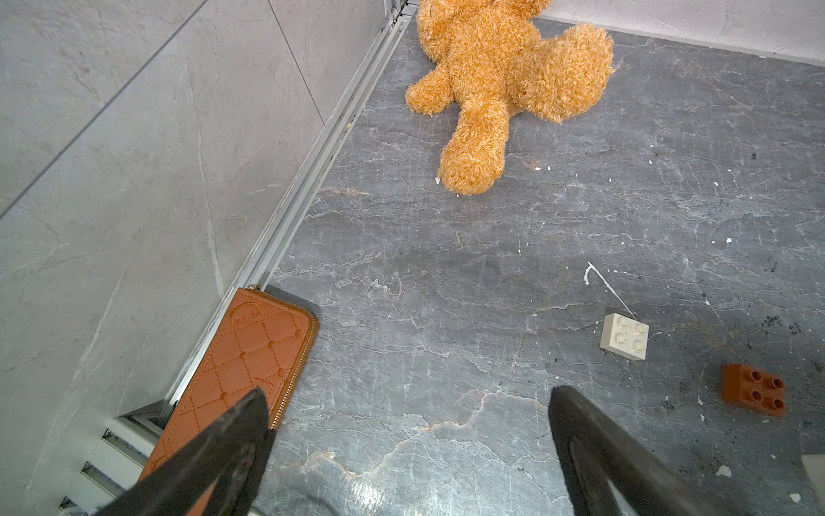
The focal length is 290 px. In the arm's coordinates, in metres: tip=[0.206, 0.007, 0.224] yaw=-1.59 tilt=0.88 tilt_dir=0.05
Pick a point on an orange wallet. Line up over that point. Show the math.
Orange wallet: at (267, 330)
Going straight down, the gripper lands at: (430, 391)
Gap right in the picture ~ -0.166 m
Gap up in the picture ~ 0.055 m
Picture right, in the arm's axes = (cos(yaw), sin(yaw)) = (cos(-1.59), sin(-1.59)) = (-0.019, -1.000)
Picture up, in the arm's axes = (-sin(yaw), cos(yaw)) = (1.000, -0.019)
Move = gap right * picture right + gap up * picture up = -0.166 * (-0.019, -1.000) + 0.055 * (1.000, -0.019) = (0.058, 0.165) m
Target = tip + move = (0.206, 0.007) + (0.058, 0.165) = (0.264, 0.172) m
Length of the move = sqrt(0.058**2 + 0.165**2) = 0.175 m
Lined up to begin with (within 0.02 m)? 0.175 >= 0.02, so no
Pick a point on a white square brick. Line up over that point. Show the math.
White square brick: at (623, 332)
Going straight down, the gripper lands at: (430, 391)
Gap right in the picture ~ 0.188 m
Gap up in the picture ~ 0.049 m
Picture right, in the arm's axes = (cos(yaw), sin(yaw)) = (cos(-1.59), sin(-1.59)) = (-0.019, -1.000)
Picture up, in the arm's axes = (-sin(yaw), cos(yaw)) = (1.000, -0.019)
Move = gap right * picture right + gap up * picture up = 0.188 * (-0.019, -1.000) + 0.049 * (1.000, -0.019) = (0.045, -0.189) m
Target = tip + move = (0.206, 0.007) + (0.045, -0.189) = (0.251, -0.182) m
Length of the move = sqrt(0.045**2 + (-0.189)**2) = 0.194 m
Lined up to begin with (within 0.02 m)? 0.194 >= 0.02, so no
